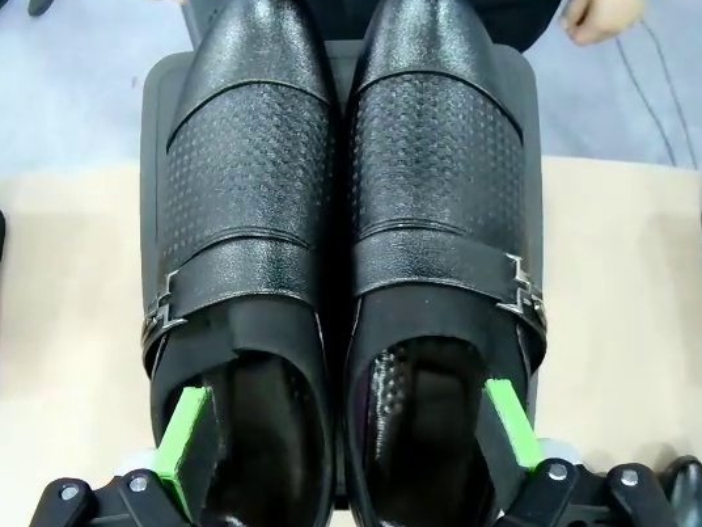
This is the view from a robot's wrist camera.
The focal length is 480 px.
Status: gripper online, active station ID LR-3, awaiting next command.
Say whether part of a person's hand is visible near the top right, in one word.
Yes
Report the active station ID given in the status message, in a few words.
LR-3
Tell me how far into the scene pixel (586, 100) sits, measured from the camera. I need it in cm. Format: JSON
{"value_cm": 130.6}
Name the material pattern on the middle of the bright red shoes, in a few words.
The shoes are black, with a woven-look texture.
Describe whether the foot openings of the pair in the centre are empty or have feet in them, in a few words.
Empty, no feet inside
Where along the depth axis is the shoes at (339, 165), counting from the camera? I need it in cm. Format: JSON
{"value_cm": 19.1}
